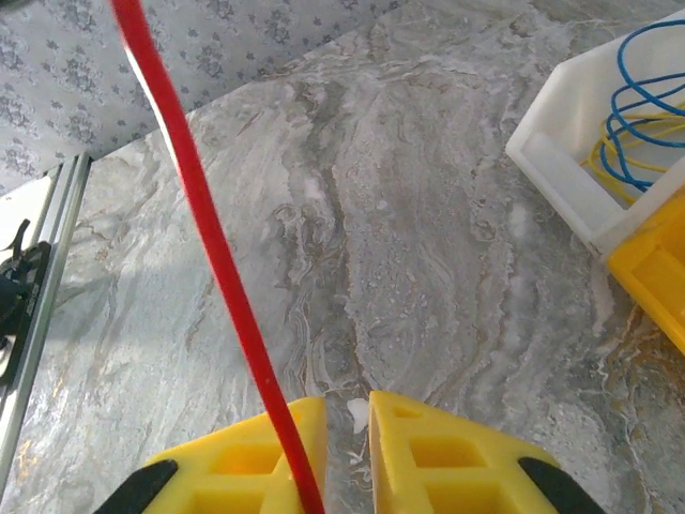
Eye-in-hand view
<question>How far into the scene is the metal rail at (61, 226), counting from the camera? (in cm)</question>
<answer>55.3 centimeters from the camera.</answer>
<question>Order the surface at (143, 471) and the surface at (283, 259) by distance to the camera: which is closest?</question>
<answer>The surface at (143, 471) sits closer.</answer>
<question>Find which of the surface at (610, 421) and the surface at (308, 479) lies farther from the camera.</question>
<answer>The surface at (610, 421) sits farther back.</answer>
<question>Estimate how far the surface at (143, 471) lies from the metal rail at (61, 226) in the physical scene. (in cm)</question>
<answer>I get 60.6 centimeters.</answer>
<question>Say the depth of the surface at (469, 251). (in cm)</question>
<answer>Around 31.0 centimeters.</answer>
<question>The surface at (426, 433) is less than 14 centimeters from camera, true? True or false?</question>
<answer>True.</answer>
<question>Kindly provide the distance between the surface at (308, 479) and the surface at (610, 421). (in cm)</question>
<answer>22.0 centimeters</answer>
